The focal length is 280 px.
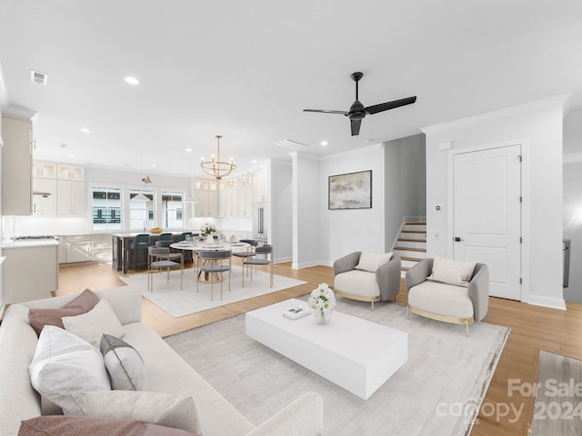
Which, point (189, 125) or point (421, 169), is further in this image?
point (421, 169)

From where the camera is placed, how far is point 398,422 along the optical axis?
1800 mm

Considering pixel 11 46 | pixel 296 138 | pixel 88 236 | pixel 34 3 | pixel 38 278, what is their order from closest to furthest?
pixel 34 3 < pixel 11 46 < pixel 38 278 < pixel 296 138 < pixel 88 236

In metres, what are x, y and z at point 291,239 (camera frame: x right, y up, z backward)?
(0.03, -0.62, -8.02)

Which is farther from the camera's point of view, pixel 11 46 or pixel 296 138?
pixel 296 138

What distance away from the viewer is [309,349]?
226 centimetres

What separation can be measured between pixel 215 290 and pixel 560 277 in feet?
16.8

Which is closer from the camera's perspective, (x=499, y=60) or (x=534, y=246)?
(x=499, y=60)

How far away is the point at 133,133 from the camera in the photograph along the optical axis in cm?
545

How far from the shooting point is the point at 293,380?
2.28 metres

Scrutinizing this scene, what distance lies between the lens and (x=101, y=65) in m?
3.04

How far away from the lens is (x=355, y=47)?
8.91ft

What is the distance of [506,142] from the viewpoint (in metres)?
4.24

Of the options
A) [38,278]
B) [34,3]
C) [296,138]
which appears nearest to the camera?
[34,3]

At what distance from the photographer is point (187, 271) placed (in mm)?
6615

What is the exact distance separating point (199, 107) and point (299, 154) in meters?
3.25

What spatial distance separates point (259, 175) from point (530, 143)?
626 cm

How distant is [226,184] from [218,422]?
31.4 feet

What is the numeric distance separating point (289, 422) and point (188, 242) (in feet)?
17.5

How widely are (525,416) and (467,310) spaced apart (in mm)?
1266

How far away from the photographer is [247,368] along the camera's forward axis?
8.02 ft

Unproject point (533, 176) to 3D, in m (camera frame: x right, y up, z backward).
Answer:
(3.54, 0.60, -4.05)

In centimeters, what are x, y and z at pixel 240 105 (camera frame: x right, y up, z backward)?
(-73, 163, -410)
